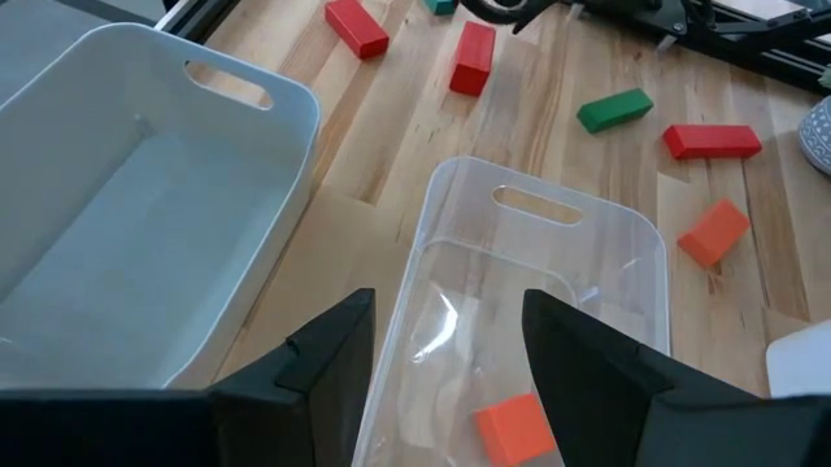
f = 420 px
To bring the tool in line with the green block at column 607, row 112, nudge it right.
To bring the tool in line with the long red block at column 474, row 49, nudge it right.
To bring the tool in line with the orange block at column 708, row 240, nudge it right.
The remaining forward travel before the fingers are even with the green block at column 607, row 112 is 0.300 meters.
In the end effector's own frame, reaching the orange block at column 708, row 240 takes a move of 0.219 meters right, 0.060 meters down and 0.215 meters forward.
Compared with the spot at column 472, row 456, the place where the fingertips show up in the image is higher.
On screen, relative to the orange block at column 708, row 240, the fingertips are lower.
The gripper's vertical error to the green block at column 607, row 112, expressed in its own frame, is 0.033 meters up.
